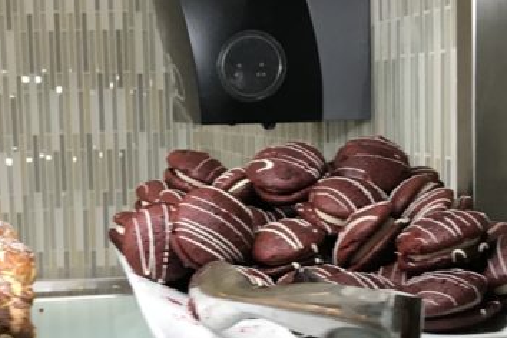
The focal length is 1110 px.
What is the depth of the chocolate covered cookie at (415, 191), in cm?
94.2
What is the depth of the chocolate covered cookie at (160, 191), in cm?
115.7
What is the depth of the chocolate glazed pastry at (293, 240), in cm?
88.6
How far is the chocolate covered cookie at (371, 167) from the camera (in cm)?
101.1
